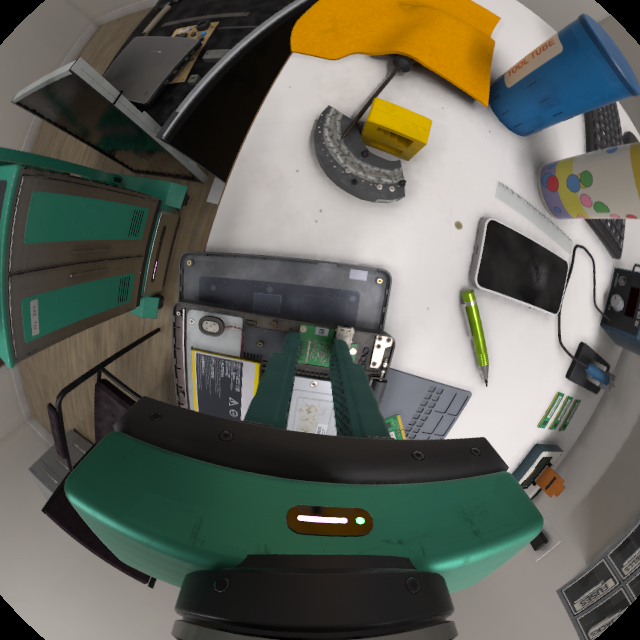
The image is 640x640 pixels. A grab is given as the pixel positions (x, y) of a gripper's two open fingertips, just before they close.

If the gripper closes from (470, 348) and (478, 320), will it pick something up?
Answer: No

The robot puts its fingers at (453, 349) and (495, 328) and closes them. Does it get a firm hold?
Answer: Yes

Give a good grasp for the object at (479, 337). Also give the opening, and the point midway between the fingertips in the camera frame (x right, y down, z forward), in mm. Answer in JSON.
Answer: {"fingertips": [[462, 350], [489, 334]], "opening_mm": 38, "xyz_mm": [168, 24, 237]}

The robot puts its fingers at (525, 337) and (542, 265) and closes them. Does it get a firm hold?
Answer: No

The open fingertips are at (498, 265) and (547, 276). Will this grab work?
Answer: No

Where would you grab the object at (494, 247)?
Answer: [[516, 309], [531, 233]]

